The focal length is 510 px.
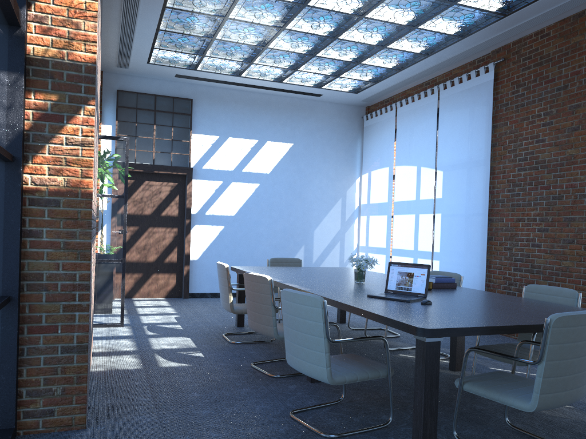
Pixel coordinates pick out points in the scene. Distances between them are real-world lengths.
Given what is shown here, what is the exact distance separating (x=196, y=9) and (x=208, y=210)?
161 inches

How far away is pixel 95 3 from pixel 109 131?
6.08 m

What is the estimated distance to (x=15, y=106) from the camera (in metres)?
3.00

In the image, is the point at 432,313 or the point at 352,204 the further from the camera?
the point at 352,204

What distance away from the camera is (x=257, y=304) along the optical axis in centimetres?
464

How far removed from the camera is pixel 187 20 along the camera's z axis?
6601 millimetres

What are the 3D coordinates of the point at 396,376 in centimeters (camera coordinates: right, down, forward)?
(97, 128, 473)

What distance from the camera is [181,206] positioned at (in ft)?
31.1

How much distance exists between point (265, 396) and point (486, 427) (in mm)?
1645

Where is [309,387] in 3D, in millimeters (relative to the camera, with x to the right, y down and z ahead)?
(143, 1256, 4295)

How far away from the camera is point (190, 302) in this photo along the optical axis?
9008mm

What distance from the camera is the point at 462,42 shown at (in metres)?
6.98

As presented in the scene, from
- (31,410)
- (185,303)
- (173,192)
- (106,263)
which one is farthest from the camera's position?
(173,192)

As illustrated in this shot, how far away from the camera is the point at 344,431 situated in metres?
3.37

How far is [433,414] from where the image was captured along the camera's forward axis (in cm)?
291

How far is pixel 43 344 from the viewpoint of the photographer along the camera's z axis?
3.16 metres

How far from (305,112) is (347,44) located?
306 centimetres

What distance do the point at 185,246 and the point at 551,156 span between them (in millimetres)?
6164

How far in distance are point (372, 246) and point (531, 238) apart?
3.95 meters

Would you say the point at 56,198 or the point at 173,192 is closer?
the point at 56,198

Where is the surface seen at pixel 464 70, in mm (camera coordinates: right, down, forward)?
(2649, -2626, 7838)

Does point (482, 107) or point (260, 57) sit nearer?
point (482, 107)

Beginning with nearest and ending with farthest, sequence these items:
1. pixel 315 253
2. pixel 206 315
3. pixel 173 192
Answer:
1. pixel 206 315
2. pixel 173 192
3. pixel 315 253
